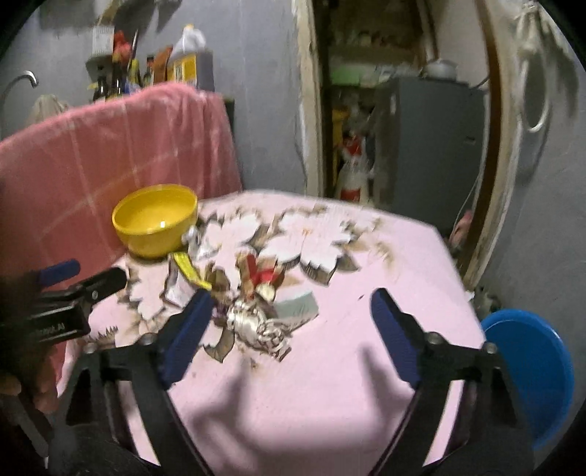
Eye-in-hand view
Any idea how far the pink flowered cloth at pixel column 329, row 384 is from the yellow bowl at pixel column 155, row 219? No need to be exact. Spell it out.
thirty-six centimetres
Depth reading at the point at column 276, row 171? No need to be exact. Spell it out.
sixty-nine centimetres
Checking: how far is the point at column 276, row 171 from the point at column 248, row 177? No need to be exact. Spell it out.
ten centimetres
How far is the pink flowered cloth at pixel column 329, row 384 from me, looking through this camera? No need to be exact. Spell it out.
thirteen centimetres
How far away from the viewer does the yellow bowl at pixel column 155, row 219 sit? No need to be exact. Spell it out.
thirty-four centimetres
